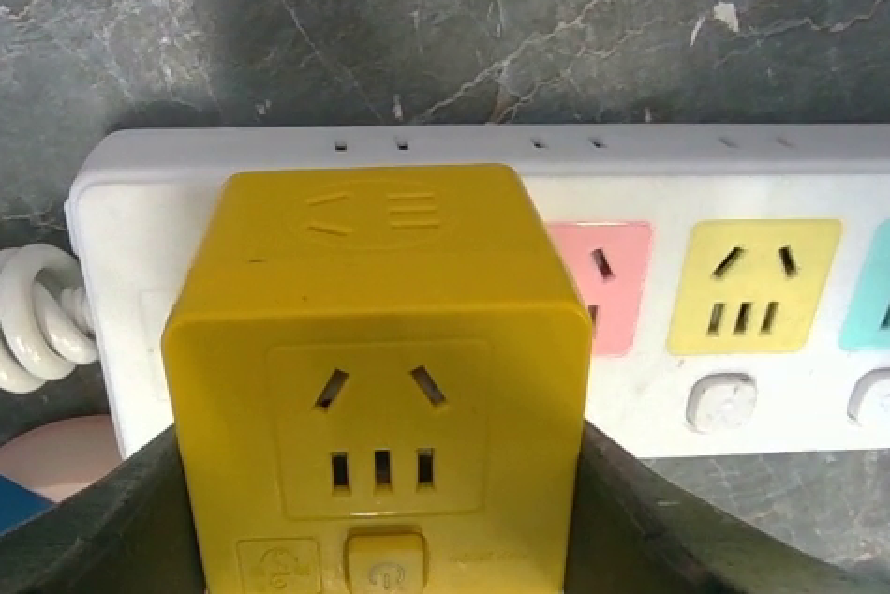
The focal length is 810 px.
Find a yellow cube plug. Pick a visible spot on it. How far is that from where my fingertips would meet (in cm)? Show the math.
Where the fingertips would meet: at (384, 428), depth ≈ 14.9 cm
Yellow cube plug: at (379, 334), depth ≈ 10.6 cm
Ahead = object depth - fingertip depth = 10.6 - 14.9 = -4.3 cm
Right of the fingertips ≈ 0.0 cm
Down from the fingertips ≈ -1.8 cm
Total distance = sqrt(ahead^2 + right^2 + down^2) = sqrt((-4.3)^2 + 0.0^2 + (-1.8)^2) = 4.7 cm
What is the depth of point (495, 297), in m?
0.107
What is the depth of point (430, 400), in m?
0.112
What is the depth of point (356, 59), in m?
0.177
